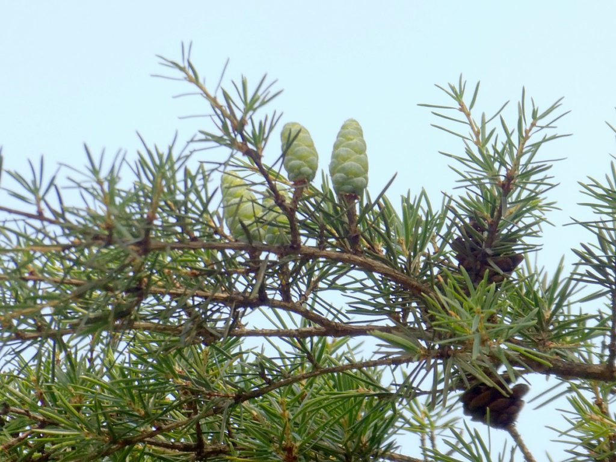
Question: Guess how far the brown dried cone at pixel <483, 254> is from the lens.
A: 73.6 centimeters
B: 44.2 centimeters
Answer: B: 44.2 centimeters

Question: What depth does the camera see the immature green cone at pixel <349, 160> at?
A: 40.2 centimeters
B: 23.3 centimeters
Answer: A: 40.2 centimeters

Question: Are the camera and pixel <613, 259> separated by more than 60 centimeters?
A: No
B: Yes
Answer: A: No

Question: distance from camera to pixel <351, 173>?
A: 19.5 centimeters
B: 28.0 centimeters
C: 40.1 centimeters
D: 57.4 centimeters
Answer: C: 40.1 centimeters

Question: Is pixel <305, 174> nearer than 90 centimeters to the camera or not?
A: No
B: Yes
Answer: B: Yes

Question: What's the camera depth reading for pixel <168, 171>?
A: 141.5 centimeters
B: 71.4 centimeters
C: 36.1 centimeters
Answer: C: 36.1 centimeters

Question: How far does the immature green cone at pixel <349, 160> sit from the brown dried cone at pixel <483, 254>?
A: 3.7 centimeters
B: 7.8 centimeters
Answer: B: 7.8 centimeters

